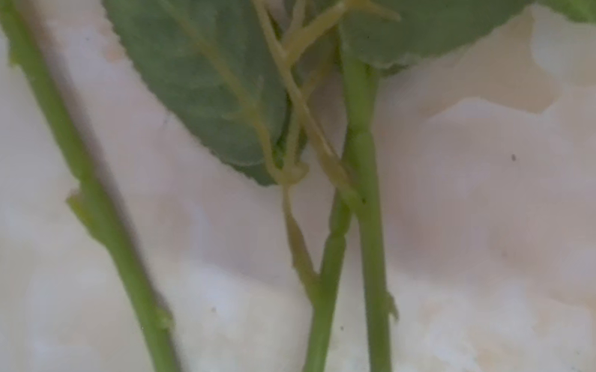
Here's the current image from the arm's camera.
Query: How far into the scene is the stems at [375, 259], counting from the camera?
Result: 4.5 inches
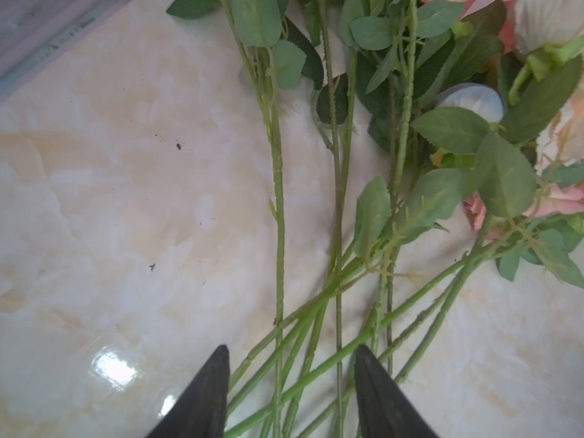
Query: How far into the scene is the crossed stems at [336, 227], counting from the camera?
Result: 8.0 inches
